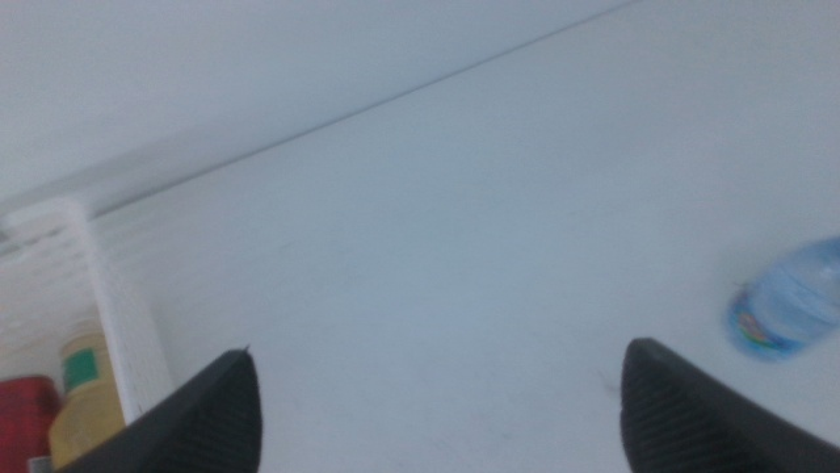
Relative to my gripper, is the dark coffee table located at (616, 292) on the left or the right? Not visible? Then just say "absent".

absent

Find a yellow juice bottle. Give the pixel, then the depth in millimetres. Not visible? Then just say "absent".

(87, 393), 441 mm

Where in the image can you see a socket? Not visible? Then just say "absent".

absent

